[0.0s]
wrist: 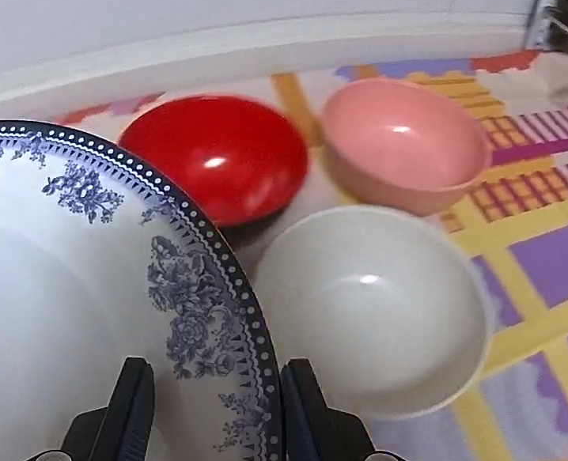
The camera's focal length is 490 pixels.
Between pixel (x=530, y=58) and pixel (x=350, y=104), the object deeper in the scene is pixel (x=530, y=58).
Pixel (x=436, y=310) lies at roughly 28 centimetres from the camera.
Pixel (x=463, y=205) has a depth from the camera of 38 centimetres.
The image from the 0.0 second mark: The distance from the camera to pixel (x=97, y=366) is 12 centimetres.
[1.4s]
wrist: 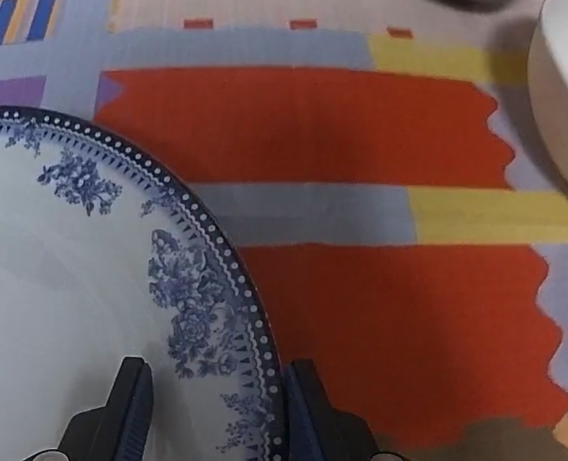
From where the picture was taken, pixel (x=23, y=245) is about 13 centimetres away.
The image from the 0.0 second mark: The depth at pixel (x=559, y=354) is 30 centimetres.
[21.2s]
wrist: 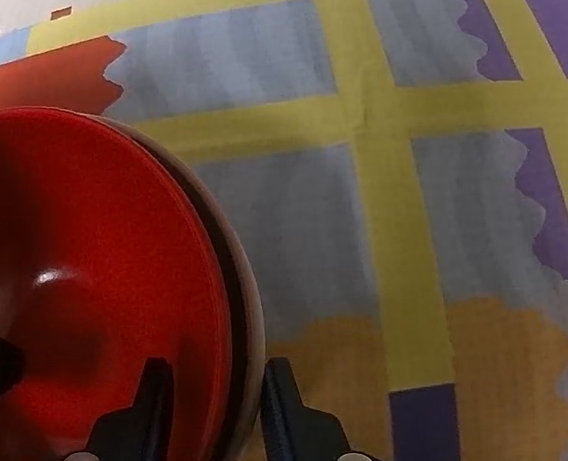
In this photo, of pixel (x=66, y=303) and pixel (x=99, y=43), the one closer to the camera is pixel (x=66, y=303).
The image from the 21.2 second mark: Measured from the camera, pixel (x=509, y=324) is 17 centimetres away.
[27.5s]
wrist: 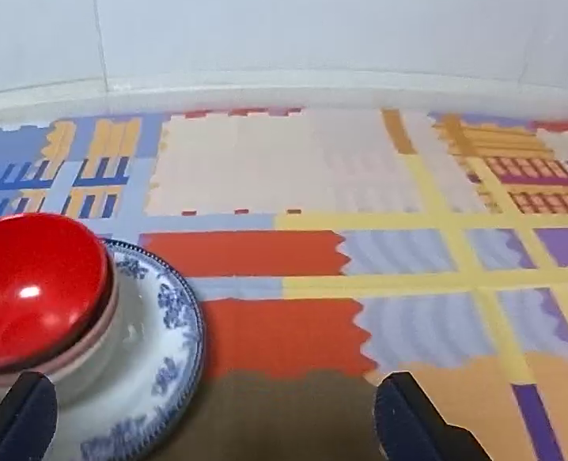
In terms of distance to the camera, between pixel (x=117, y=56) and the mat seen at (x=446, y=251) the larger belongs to pixel (x=117, y=56).
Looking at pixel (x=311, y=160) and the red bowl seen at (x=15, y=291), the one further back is pixel (x=311, y=160).
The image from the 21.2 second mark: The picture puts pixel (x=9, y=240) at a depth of 14 centimetres.
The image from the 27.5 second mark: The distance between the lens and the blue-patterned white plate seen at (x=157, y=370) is 29 centimetres.
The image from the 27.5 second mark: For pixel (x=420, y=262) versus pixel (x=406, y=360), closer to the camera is pixel (x=406, y=360).
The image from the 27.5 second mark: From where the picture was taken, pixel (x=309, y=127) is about 59 centimetres away.
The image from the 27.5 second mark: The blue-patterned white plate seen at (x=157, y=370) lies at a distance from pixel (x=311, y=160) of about 32 centimetres.
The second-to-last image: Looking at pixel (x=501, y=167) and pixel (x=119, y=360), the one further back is pixel (x=501, y=167).
